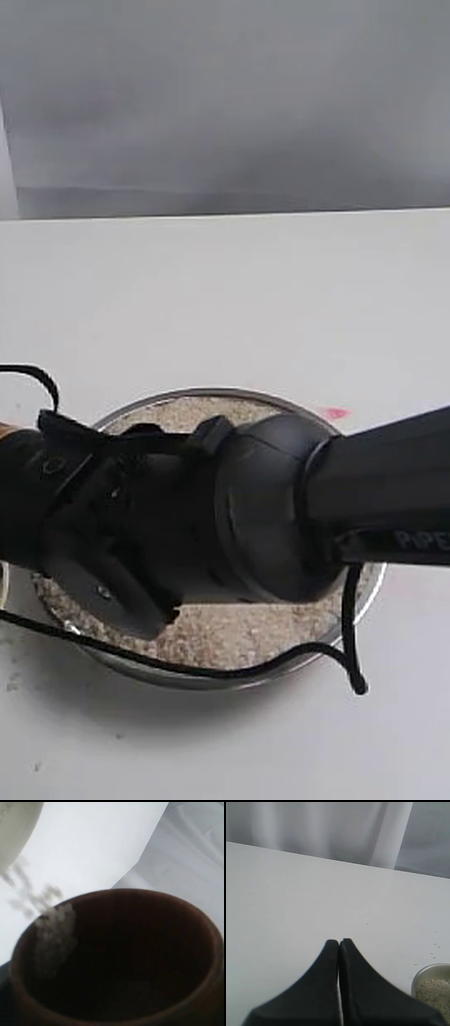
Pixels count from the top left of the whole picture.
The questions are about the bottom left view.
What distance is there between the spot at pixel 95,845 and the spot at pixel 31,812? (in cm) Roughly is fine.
Estimated: 25 cm.
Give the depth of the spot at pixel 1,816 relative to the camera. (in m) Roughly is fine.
I'd say 0.13 m.
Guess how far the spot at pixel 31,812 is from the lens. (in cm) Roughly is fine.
Looks like 13 cm.
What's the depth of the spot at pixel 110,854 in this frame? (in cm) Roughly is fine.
That's 48 cm.
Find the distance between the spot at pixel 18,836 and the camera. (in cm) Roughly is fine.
About 14 cm.
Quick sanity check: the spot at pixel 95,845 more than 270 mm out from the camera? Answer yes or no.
yes
